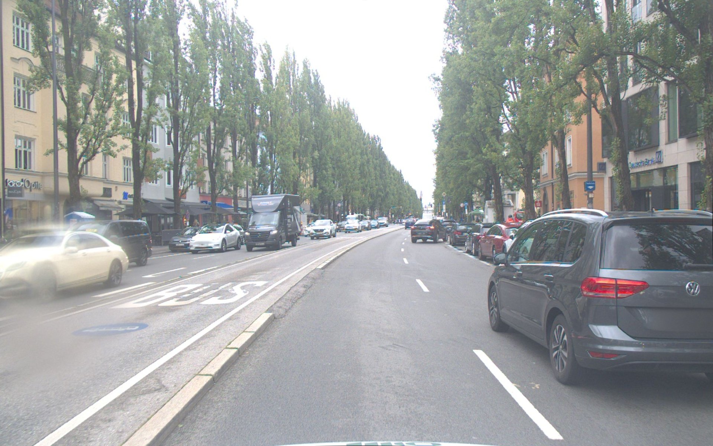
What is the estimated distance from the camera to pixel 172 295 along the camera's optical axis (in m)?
12.9

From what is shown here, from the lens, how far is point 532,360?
677cm

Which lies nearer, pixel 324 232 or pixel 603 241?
pixel 603 241

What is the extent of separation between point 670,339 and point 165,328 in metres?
6.41

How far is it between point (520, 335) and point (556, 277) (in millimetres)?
2240

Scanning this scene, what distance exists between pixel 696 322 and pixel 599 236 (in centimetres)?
106

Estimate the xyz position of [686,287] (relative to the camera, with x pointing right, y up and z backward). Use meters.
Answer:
(2.58, -0.52, -4.77)

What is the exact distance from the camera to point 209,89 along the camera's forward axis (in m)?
47.5

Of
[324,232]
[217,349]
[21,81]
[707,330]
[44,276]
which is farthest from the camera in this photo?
[324,232]

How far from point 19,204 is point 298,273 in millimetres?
30197

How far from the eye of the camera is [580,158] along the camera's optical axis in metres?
50.0

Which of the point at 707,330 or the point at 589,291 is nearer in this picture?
the point at 707,330

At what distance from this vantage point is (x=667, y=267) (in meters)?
4.87

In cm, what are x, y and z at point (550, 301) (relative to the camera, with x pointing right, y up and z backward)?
(193, -80, -617)

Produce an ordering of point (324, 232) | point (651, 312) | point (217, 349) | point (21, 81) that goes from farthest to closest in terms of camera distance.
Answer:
1. point (324, 232)
2. point (21, 81)
3. point (217, 349)
4. point (651, 312)

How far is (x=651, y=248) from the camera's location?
493cm

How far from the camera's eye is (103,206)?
46.4 meters

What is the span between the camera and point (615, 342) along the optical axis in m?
4.97

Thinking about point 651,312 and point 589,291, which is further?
point 589,291

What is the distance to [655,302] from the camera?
188 inches

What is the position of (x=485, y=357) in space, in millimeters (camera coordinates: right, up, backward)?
(1399, -1501, -6833)

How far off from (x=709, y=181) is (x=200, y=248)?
25.9 meters

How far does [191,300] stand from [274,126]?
68.0 m
